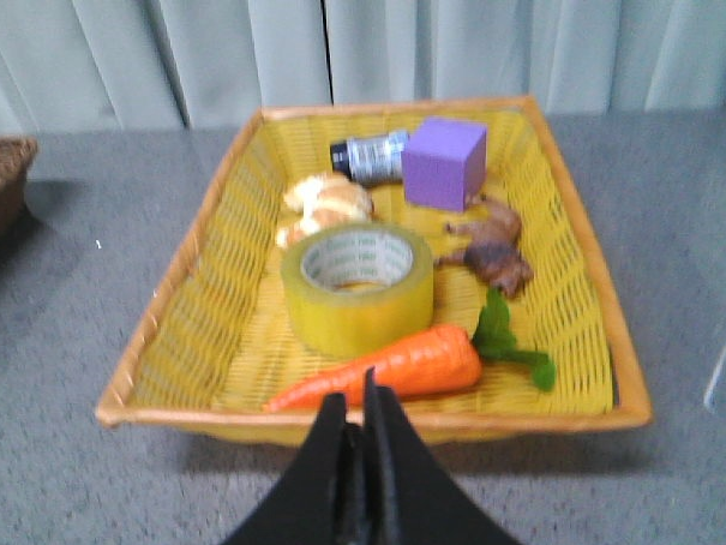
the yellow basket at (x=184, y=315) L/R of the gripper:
Left.
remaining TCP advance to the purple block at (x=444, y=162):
0.411 meters.
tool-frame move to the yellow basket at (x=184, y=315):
0.117 meters left / 0.096 meters down / 0.267 meters forward.
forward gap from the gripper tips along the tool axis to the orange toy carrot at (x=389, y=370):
0.219 meters.
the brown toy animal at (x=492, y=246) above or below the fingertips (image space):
Above.
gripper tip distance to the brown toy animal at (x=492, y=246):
0.357 meters.
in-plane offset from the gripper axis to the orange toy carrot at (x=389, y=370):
0.020 meters right / 0.111 meters down.
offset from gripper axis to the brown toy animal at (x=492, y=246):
0.104 meters right / 0.068 meters down.
